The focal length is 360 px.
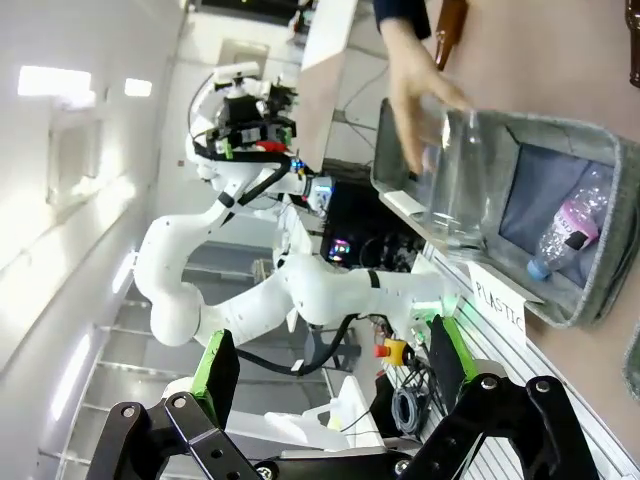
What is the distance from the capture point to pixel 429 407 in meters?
0.881

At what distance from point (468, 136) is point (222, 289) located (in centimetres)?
523.8

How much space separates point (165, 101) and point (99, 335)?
3.606 m

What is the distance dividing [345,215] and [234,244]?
4.326 m

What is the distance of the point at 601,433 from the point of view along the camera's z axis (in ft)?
1.055

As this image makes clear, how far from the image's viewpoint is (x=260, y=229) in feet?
20.169

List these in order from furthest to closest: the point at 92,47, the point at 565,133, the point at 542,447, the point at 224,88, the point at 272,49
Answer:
the point at 272,49 > the point at 92,47 > the point at 224,88 > the point at 565,133 > the point at 542,447

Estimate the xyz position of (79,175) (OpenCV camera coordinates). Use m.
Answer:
(-2.112, -0.633, 2.675)

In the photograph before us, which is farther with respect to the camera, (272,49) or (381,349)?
(272,49)

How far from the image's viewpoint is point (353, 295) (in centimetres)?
87.1

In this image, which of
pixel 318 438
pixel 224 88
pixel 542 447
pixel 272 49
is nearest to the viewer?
pixel 542 447

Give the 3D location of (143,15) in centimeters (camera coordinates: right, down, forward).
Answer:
(-203.5, -267.2, 324.5)

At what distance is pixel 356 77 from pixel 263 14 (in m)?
4.002

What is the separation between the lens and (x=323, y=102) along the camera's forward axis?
6.115 ft

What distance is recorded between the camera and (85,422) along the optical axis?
2475mm

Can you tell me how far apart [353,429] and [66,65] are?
2.981 metres

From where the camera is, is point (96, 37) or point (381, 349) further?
point (96, 37)

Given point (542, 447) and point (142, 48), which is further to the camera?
point (142, 48)

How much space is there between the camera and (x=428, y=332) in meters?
0.912

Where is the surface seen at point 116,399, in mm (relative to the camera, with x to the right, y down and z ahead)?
(-1919, 1429, 2858)

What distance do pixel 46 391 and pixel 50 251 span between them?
3.818 ft

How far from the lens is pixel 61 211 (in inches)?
95.63

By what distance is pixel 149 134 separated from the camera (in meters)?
4.561
